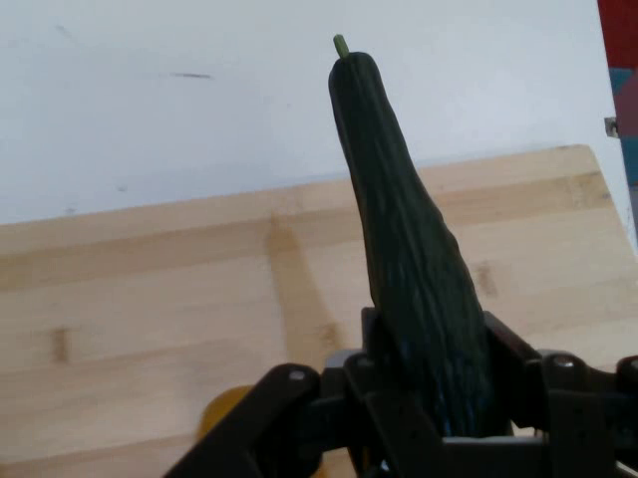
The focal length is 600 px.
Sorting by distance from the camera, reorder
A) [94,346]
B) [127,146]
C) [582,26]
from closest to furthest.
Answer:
[94,346] < [127,146] < [582,26]

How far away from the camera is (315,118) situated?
1.394ft

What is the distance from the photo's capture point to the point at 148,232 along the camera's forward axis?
0.369 m

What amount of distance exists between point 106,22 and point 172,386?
10.98 inches

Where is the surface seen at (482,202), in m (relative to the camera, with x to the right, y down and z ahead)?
(0.104, -0.023, 0.384)

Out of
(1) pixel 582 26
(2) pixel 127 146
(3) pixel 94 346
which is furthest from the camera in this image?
(1) pixel 582 26

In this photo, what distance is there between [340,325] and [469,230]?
0.334ft

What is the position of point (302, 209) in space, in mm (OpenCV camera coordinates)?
(-11, -18, 377)

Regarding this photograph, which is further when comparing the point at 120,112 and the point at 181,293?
the point at 120,112

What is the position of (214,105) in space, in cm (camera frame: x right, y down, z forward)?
(-7.4, -9.4, 42.6)

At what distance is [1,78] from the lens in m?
0.428

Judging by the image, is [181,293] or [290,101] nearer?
[181,293]

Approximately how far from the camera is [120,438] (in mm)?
325

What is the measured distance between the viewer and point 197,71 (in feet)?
1.429

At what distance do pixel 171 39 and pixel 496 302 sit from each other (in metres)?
0.295

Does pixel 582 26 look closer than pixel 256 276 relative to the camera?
No

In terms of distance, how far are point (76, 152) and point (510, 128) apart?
0.982ft

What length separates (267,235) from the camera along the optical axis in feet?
1.214

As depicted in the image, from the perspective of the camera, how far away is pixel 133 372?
338 millimetres

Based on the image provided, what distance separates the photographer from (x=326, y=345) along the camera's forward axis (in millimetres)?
346

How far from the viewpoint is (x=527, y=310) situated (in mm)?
358

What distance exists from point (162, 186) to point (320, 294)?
132 millimetres

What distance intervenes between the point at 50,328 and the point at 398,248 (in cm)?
25.3
